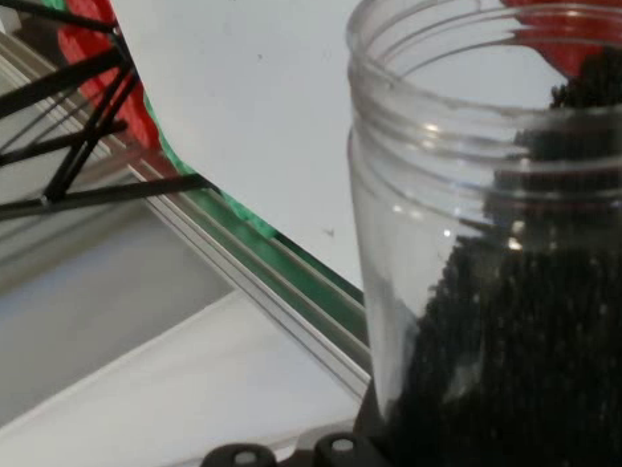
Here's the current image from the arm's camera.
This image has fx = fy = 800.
nearer the camera, the spot at (151,208) or the spot at (305,215):
spot at (305,215)
depth at the spot at (143,228) (centimeters):
105
3D dist the spot at (305,215) to the spot at (143,228) (centimeters):
53
